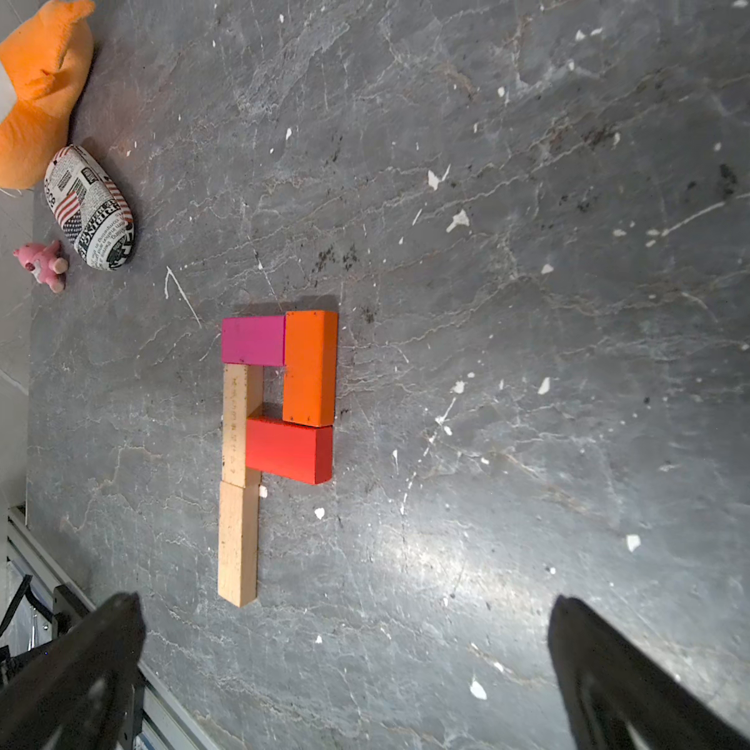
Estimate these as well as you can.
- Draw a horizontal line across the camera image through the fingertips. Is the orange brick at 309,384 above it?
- Yes
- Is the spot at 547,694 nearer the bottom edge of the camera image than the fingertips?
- Yes
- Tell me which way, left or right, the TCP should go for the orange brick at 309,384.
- Left
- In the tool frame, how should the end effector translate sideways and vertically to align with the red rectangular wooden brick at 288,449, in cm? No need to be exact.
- 4 centimetres to the left, 6 centimetres down
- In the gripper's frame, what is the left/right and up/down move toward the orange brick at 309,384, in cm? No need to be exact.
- 3 centimetres to the left, 2 centimetres down
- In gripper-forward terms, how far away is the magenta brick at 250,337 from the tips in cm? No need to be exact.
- About 18 centimetres
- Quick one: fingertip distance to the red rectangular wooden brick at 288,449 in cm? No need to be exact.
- About 16 centimetres
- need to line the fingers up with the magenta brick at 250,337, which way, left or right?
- Left
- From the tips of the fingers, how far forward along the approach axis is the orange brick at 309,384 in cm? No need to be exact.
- About 15 centimetres
